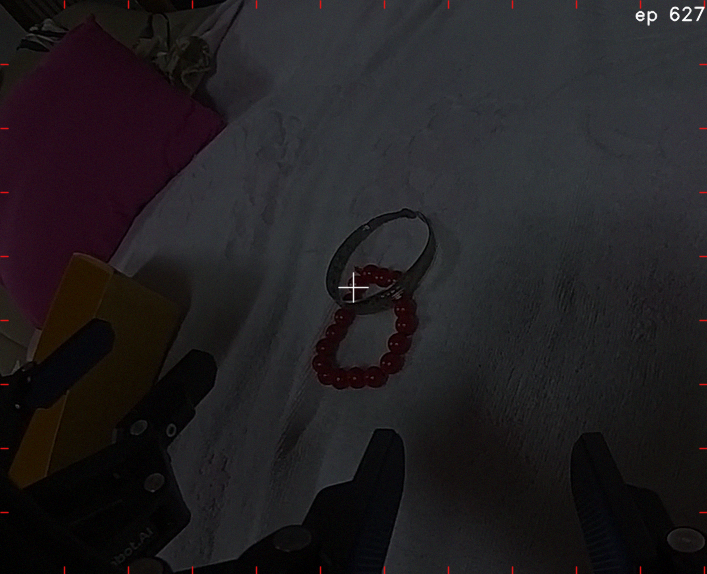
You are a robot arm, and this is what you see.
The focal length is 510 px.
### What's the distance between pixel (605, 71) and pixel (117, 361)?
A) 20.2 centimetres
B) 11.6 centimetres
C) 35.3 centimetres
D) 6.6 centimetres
C) 35.3 centimetres

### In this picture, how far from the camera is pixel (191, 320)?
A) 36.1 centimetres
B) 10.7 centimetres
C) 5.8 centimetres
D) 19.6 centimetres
A) 36.1 centimetres

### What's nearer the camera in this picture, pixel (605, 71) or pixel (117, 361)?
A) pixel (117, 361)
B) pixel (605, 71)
B) pixel (605, 71)

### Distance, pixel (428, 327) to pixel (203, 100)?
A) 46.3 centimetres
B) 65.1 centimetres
B) 65.1 centimetres

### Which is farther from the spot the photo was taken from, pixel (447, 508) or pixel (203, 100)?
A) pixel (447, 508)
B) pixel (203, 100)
B) pixel (203, 100)

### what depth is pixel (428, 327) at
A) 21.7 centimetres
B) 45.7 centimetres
A) 21.7 centimetres

